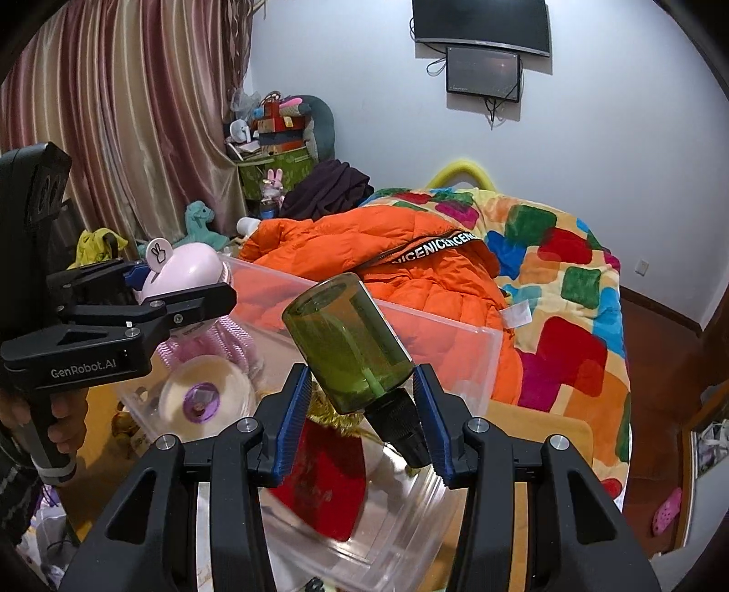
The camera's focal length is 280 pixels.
(1) Check if pixel <290, 169> is closer to camera than pixel <243, 232>.
(a) No
(b) Yes
Solution: (a) No
(2) Which has the lower depth value, pixel <259, 419> or pixel <459, 299>?
(a) pixel <259, 419>
(b) pixel <459, 299>
Solution: (a) pixel <259, 419>
(3) Please report the distance between the lens and pixel <574, 400>.
(a) 330 mm
(b) 107 mm
(c) 156 mm
(d) 227 mm
Solution: (a) 330 mm
